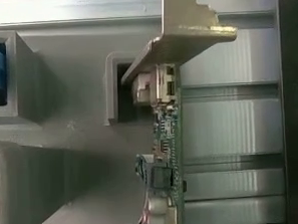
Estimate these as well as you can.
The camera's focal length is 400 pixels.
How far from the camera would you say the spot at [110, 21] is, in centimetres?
22.5 centimetres

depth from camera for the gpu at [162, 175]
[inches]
5.6 inches

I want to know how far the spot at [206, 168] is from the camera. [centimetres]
21.9 centimetres

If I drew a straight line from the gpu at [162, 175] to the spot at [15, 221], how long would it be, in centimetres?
7.5 centimetres

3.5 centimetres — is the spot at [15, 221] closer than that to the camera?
nope

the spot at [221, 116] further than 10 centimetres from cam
yep

